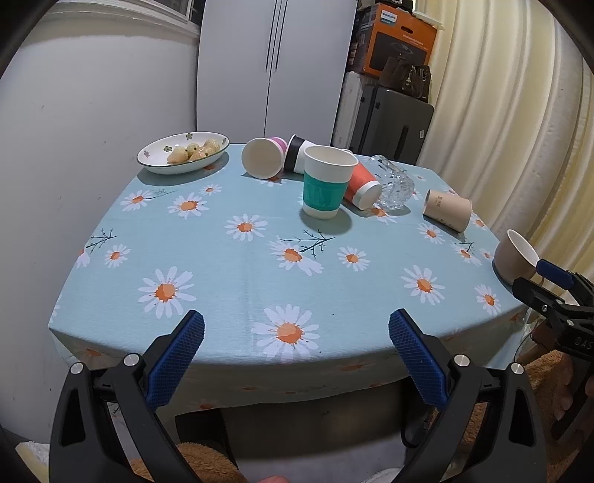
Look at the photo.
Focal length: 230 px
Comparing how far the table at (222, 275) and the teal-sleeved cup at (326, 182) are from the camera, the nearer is the table.
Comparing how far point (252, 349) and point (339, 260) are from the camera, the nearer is point (252, 349).
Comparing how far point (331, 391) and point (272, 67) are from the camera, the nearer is point (331, 391).
